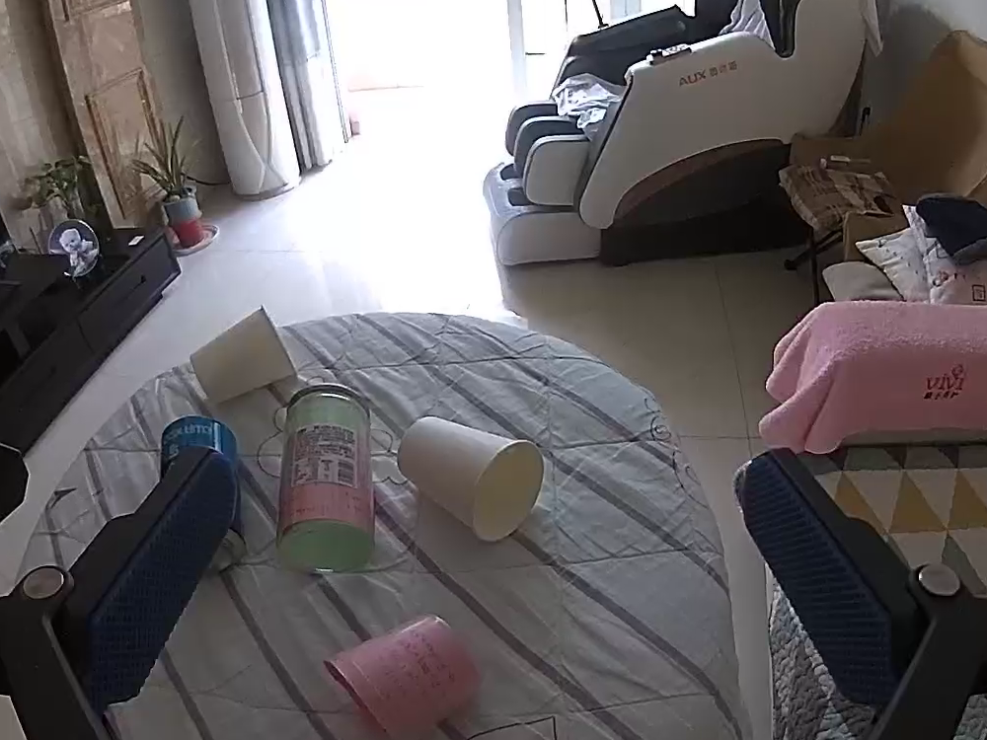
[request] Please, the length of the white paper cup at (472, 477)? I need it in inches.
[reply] 4.0 in.
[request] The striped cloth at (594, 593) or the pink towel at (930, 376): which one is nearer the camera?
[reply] The striped cloth.
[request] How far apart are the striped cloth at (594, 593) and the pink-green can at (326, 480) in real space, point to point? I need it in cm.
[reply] 19.2 cm.
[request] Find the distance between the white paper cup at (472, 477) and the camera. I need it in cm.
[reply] 37.5 cm.
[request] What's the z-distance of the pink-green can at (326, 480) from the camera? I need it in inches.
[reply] 15.0 in.
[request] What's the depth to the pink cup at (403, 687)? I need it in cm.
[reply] 26.4 cm.
